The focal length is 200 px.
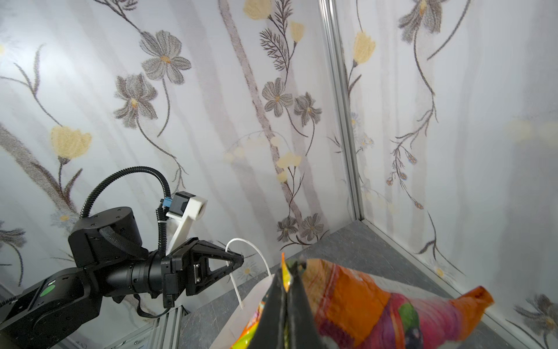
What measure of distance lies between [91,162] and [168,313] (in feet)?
1.698

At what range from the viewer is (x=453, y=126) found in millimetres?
393

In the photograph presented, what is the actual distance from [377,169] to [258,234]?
0.456 meters

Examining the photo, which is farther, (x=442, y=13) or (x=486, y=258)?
(x=486, y=258)

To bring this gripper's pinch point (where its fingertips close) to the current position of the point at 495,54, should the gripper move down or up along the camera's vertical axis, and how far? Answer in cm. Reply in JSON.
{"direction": "up", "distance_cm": 21.3}

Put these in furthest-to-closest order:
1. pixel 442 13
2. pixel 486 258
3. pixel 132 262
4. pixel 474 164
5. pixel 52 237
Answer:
pixel 52 237 → pixel 486 258 → pixel 474 164 → pixel 442 13 → pixel 132 262

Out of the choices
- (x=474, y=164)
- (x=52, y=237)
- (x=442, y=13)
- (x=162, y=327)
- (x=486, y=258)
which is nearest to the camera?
(x=442, y=13)

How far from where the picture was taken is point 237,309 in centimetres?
32.6

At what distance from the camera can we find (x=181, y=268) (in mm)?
279

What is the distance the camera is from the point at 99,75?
444 mm

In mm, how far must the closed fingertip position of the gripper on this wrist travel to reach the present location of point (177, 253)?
263

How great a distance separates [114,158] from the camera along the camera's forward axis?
1.628 ft

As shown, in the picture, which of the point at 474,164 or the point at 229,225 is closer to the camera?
the point at 474,164

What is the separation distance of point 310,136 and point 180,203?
1.509 ft

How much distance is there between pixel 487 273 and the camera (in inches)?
16.96

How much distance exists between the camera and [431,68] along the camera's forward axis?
39.1 centimetres

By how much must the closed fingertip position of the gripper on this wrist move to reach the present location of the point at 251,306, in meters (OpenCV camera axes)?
(-0.060, 0.175, 0.247)

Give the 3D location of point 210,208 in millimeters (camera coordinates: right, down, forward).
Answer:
(-239, 121, 621)

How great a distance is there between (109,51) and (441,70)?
27.38 inches

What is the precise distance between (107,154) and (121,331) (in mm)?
546

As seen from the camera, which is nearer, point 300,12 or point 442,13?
point 442,13

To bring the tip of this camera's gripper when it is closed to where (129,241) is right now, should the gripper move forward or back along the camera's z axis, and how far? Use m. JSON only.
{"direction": "forward", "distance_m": 0.188}

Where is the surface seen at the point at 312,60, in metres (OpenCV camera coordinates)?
(0.078, -0.303, 0.594)

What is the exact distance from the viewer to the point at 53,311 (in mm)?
242

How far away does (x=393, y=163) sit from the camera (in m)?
0.573

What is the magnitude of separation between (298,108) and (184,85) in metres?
0.325

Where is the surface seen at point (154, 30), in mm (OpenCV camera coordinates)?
(-305, -297, 454)
